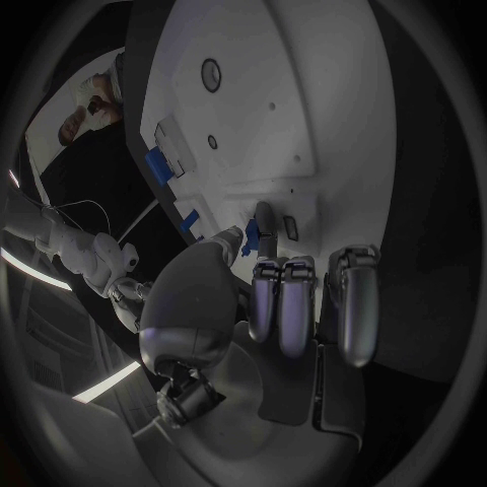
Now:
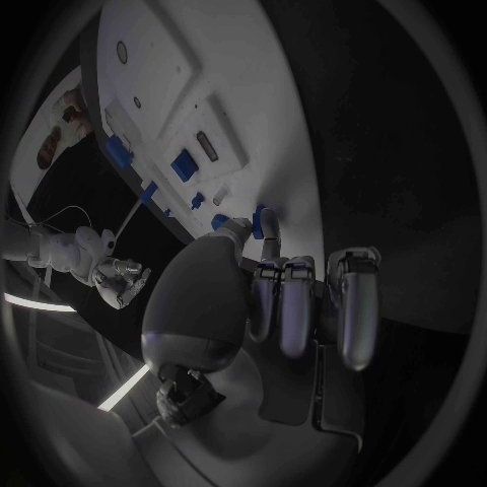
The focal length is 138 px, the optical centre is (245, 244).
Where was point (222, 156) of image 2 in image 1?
[303, 243]
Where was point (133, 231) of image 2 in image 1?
[145, 231]
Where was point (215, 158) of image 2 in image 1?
[294, 240]
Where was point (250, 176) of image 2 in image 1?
[316, 259]
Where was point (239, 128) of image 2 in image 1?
[327, 229]
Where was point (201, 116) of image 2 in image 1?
[299, 208]
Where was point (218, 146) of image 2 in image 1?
[303, 236]
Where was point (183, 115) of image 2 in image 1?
[269, 185]
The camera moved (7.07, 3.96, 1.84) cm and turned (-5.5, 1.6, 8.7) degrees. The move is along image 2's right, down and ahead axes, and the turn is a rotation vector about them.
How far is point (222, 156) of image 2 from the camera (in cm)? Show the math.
In image 1: (303, 243)
Lens distortion: too large to triangulate
Depth ≈ 11.0 cm
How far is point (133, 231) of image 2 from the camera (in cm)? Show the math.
In image 1: (145, 231)
Lens distortion: too large to triangulate
Depth ≈ 111.8 cm
